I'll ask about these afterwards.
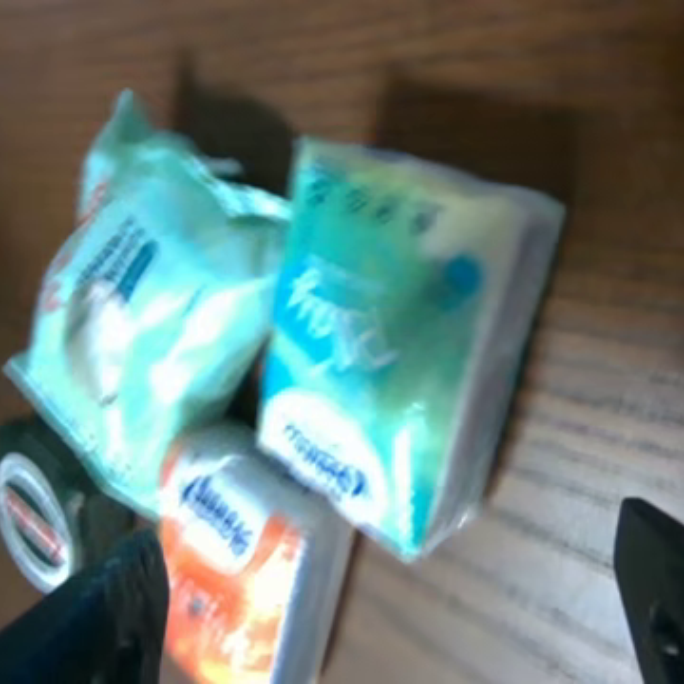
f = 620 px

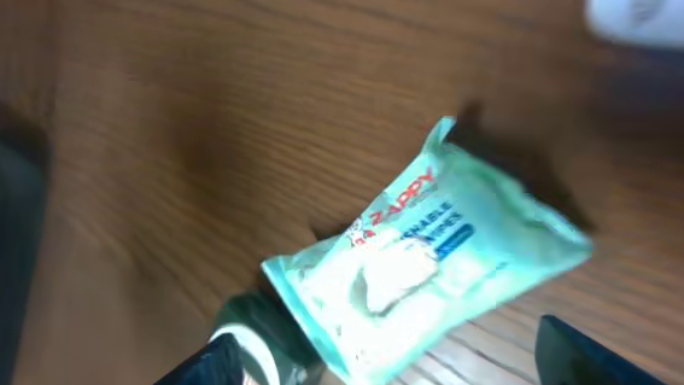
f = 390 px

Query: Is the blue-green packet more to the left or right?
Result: Right.
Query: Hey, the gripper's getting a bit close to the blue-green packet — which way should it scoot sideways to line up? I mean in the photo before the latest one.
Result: Left.
